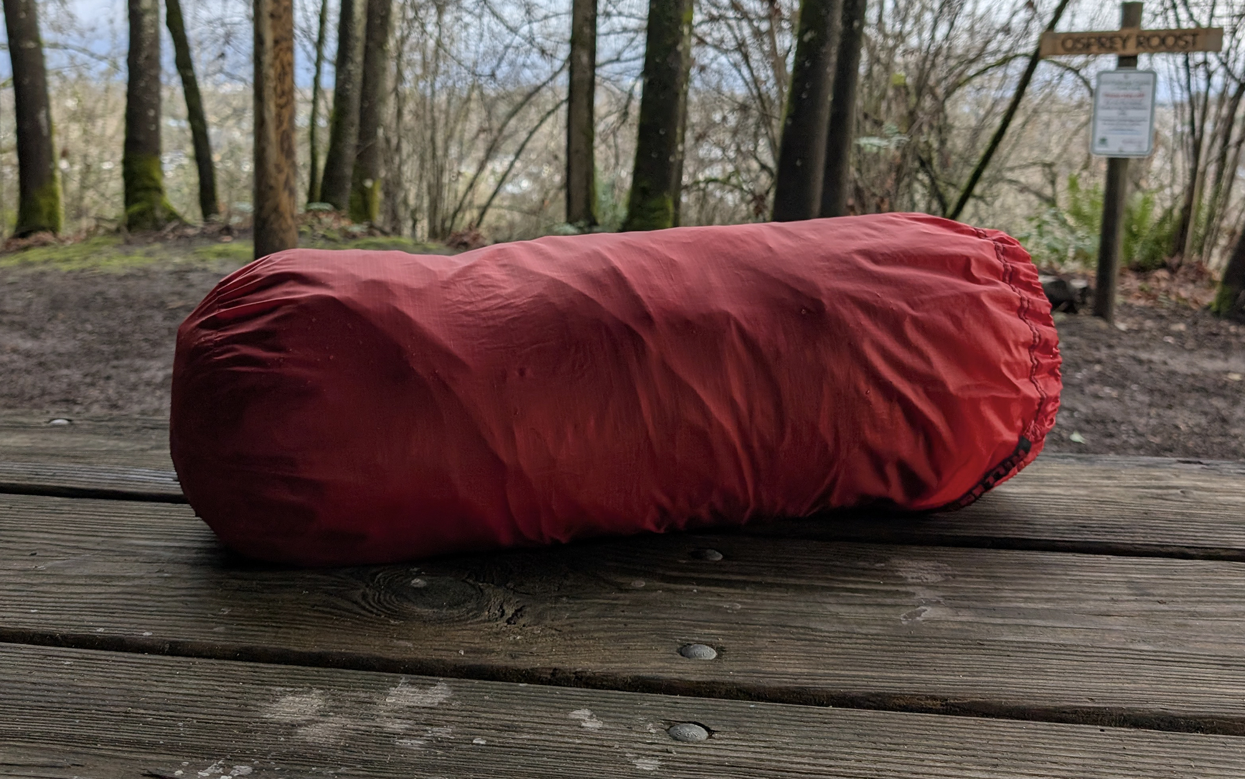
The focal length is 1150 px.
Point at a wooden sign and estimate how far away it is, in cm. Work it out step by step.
Location: (1132, 41)
Opposite edges: (1041, 45), (1222, 38)
Apparent size = sqrt((1222 - 1041)**2 + (45 - 38)**2) = 181 px
Real size ~ 73.1 cm
Distance from the camera = focal length * real size / apparent size = 1150 * 73.1 / 181 = 464.4 cm
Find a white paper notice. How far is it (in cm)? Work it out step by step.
Location: (1123, 113)
Opposite edges: (1118, 155), (1128, 69)
Apparent size = sqrt((1128 - 1118)**2 + (155 - 69)**2) = 87 px
Real size ~ 35.4 cm
Distance from the camera = focal length * real size / apparent size = 1150 * 35.4 / 87 = 467.9 cm
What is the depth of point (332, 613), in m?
1.913
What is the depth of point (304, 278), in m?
1.975
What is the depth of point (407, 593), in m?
1.954
